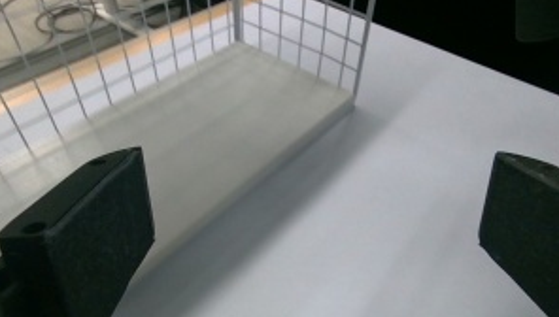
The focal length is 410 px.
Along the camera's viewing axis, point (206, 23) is 50.7 centimetres out.
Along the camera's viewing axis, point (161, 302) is 24.7 centimetres out.
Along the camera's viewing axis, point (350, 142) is 36.3 centimetres out.
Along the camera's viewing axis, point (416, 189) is 32.6 centimetres out.
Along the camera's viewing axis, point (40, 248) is 6.5 centimetres out.
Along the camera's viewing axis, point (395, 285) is 26.2 centimetres out.
